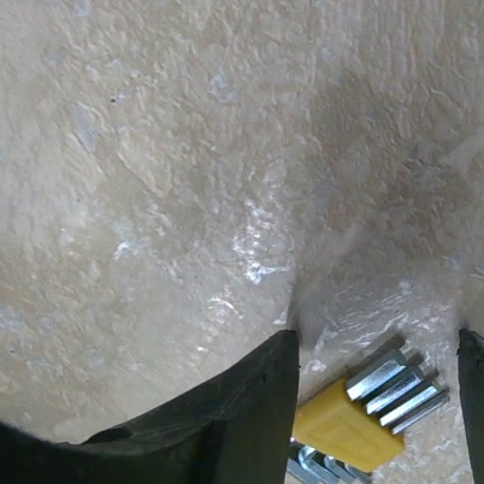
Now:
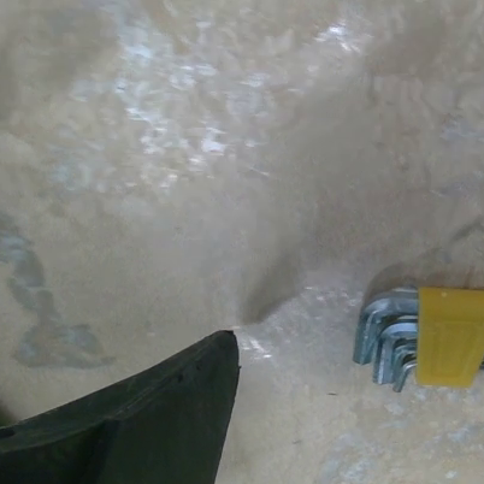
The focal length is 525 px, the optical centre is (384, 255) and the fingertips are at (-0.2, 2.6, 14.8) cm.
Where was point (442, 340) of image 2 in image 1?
[333, 441]
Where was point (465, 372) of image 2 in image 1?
[386, 446]
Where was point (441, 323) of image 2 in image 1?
[317, 434]
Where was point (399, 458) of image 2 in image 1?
out of view
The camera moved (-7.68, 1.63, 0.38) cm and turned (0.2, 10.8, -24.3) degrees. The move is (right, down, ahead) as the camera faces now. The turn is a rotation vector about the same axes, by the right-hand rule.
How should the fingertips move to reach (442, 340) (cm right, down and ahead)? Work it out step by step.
Match in image 1: (333, 441)
Lens distortion: small
Corrected for the turn = (333, 441) rotated by (-0.2, -10.8, 24.3) degrees = (155, 392)
Disparity in x = 155 − 442 = -287 px
Pixels from centre = 155 − 384 = -229 px
Depth = (focal length × move right − pixels from centre × move ahead) / disparity = (525 × (-7.68) − (-229) × 0.38) / (-287) = (-4032 − (-87.02)) / (-287) = -3944.98 / (-287) = 13.7 cm
Right of the camera = (x − centre x) × depth / focal length = (442 − 384) × 13.7 / 525 = 1.5 cm
Down from the camera = (y − centre y) × depth / focal length = (340 − 255) × 13.7 / 525 = 2.2 cm
Offset = (right, down, depth) − fingertips = (1.5, 2.2, 13.7) − (-0.2, 2.6, 14.8) = (1.7, -0.4, -1.1) cm
Would closing now pinch that exact spot? maybe
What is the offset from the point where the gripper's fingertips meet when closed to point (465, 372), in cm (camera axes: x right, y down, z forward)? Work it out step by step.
Match in image 1: (386, 446)
Lens distortion: small
Corrected for the turn = (386, 446) rotated by (-0.2, -10.8, 24.3) degrees = (206, 416)
Disparity in x = 206 − 465 = -259 px
Pixels from centre = 206 − 384 = -178 px
Depth = (focal length × move right − pixels from centre × move ahead) / disparity = (525 × (-7.68) − (-178) × 0.38) / (-259) = (-4032 − (-67.64)) / (-259) = -3964.36 / (-259) = 15.3 cm
Right of the camera = (x − centre x) × depth / focal length = (465 − 384) × 15.3 / 525 = 2.4 cm
Down from the camera = (y − centre y) × depth / focal length = (372 − 255) × 15.3 / 525 = 3.4 cm
Offset = (right, down, depth) − fingertips = (2.4, 3.4, 15.3) − (-0.2, 2.6, 14.8) = (2.6, 0.8, 0.5) cm
Would closing now pinch that exact spot? maybe
